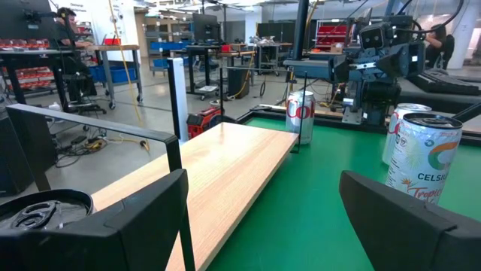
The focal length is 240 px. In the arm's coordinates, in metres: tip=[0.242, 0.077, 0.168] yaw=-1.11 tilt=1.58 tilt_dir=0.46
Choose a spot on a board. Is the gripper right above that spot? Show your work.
Board: at (219, 173)
Where the gripper would land: below the picture
Offset right in the picture ~ -0.047 m
Offset up in the picture ~ 0.245 m
Picture right, in the arm's axes = (cos(yaw), sin(yaw)) = (cos(-1.11), sin(-1.11)) = (0.445, -0.896)
Picture up, in the arm's axes = (-sin(yaw), cos(yaw)) = (0.896, 0.445)
Move = offset right * picture right + offset up * picture up = -0.047 * (0.445, -0.896) + 0.245 * (0.896, 0.445) = (0.199, 0.151) m
Goal = tip + move = (0.242, 0.077) + (0.199, 0.151) = (0.441, 0.228) m
Distance to move = sqrt(0.199**2 + 0.151**2) = 0.250 m
Lined up (within 0.02 m)? 0.250 >= 0.02, so no
